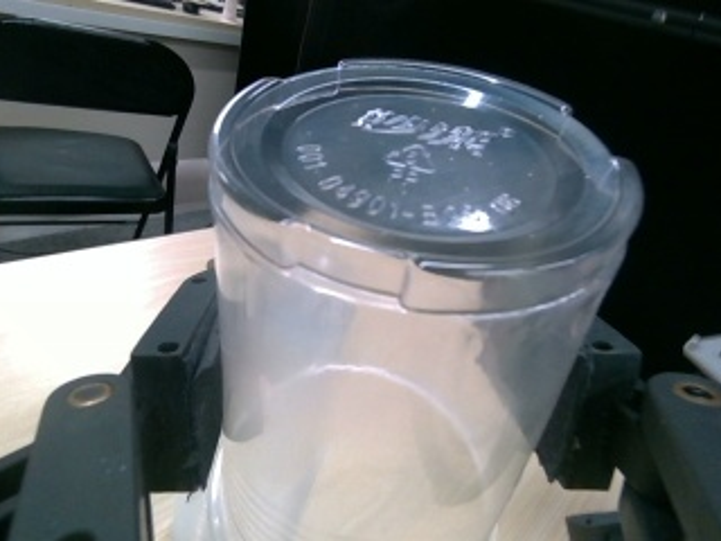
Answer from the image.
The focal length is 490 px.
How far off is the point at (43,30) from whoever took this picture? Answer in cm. Its depth is about 80 centimetres.
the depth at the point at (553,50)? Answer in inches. About 41 inches.
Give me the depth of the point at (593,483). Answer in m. Maybe 0.09 metres.
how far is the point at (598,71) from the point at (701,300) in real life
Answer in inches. About 19 inches, straight-line.
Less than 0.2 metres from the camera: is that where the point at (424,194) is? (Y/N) Y.
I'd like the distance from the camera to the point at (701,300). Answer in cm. About 96 centimetres.
